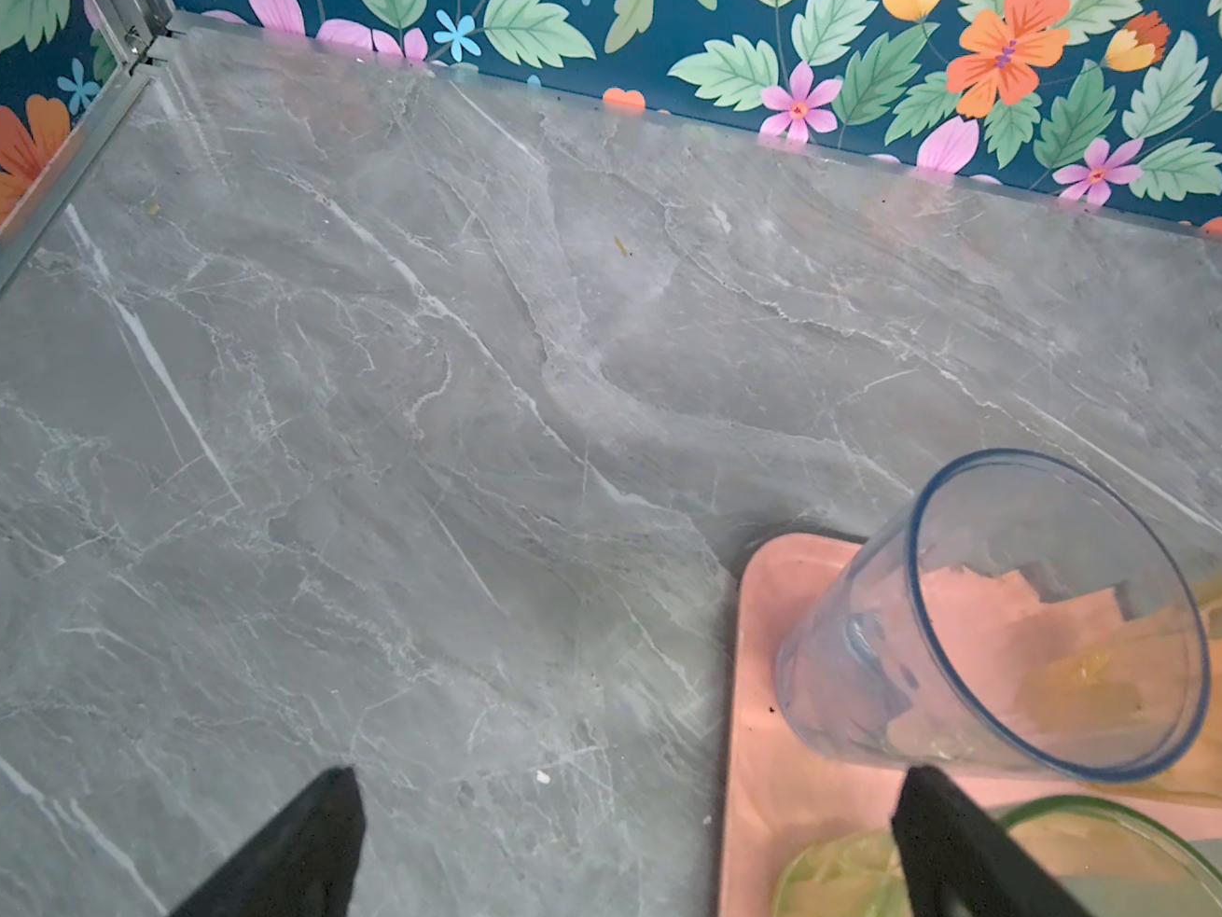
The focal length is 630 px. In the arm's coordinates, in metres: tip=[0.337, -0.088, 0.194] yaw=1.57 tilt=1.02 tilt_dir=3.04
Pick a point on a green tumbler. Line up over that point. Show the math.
Green tumbler: pixel (1135, 898)
Where the gripper would land: (558, 837)
Error right in the image: about 0.126 m
Error up in the image: about -0.015 m
Image right, in the arm's axes = (cos(yaw), sin(yaw)) = (cos(1.57), sin(1.57)) = (0.001, 1.000)
Image up, in the arm's axes = (-sin(yaw), cos(yaw)) = (-1.000, 0.001)
Move = error right * image right + error up * image up = 0.126 * (0.001, 1.000) + (-0.015) * (-1.000, 0.001) = (0.015, 0.126) m
Target = tip + move = (0.337, -0.088) + (0.015, 0.126) = (0.352, 0.038) m
Length of the move = sqrt(0.015^2 + 0.126^2) = 0.127 m
Lined up before moving (within 0.02 m)? 0.127 >= 0.02, so no
